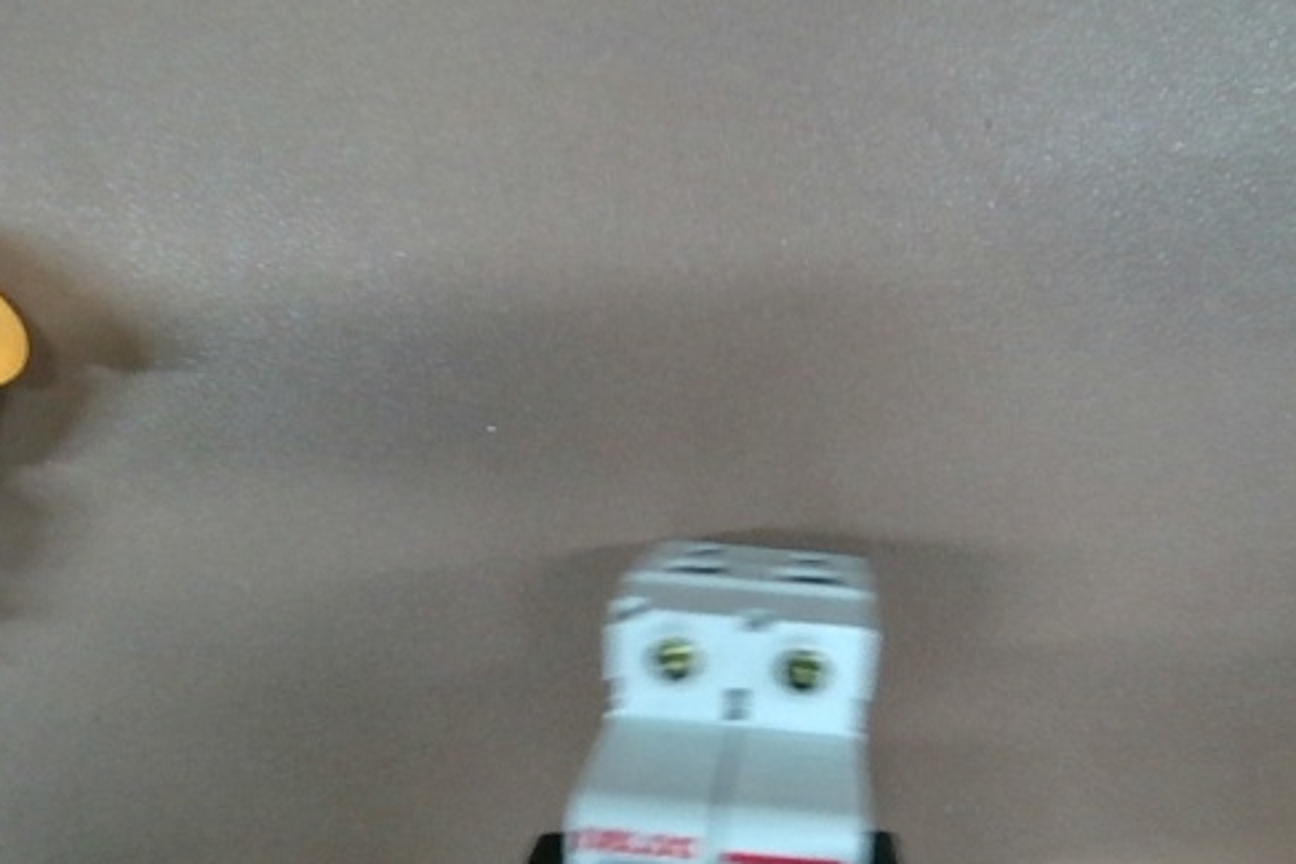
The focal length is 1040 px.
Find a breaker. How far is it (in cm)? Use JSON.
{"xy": [716, 820], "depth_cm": 12.5}
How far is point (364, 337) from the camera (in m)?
0.172
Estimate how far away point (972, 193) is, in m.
0.162
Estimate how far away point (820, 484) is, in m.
0.175
